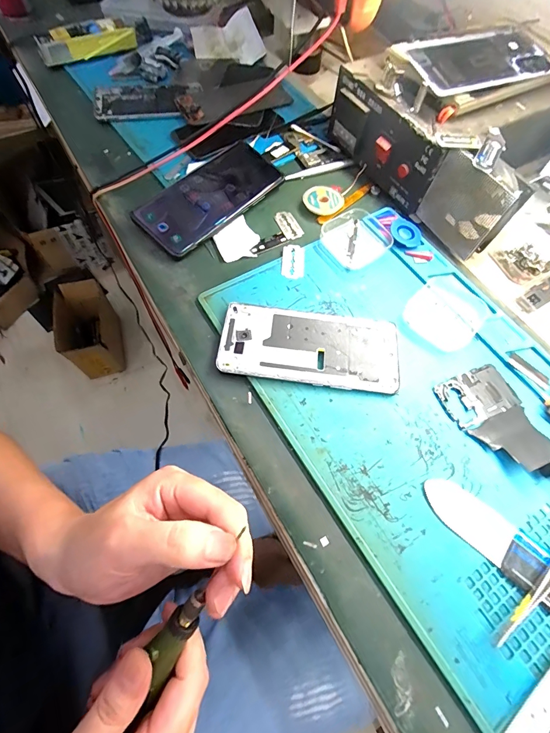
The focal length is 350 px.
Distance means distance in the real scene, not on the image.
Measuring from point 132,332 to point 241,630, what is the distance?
106.6 cm

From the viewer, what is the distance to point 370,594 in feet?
0.788

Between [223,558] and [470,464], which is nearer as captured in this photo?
[223,558]

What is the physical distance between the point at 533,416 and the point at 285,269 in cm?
25.7

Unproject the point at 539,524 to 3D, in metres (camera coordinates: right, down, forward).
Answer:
(0.197, 0.117, 0.262)

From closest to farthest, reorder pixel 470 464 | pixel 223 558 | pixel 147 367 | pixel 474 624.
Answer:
1. pixel 223 558
2. pixel 474 624
3. pixel 470 464
4. pixel 147 367

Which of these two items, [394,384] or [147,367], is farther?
[147,367]

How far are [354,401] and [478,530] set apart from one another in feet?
0.419

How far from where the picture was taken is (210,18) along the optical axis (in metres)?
0.494

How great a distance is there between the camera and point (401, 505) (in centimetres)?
26.4

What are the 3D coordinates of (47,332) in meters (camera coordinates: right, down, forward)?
(-0.734, -0.110, 1.121)

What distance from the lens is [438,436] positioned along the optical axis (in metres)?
0.288

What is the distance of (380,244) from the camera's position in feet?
1.215

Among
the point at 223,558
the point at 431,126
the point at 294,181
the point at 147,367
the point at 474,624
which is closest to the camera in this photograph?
the point at 223,558

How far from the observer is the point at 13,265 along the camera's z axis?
1.096 meters

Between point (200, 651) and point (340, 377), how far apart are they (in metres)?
0.207

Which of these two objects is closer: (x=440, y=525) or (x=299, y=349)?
(x=440, y=525)

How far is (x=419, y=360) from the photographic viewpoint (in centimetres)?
31.3

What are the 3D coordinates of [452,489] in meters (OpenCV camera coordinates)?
(0.136, 0.094, 0.269)

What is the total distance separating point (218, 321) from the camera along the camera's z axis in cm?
32.0

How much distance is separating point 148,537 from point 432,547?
7.74 inches

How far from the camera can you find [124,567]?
0.185 meters

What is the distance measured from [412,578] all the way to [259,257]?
0.306m
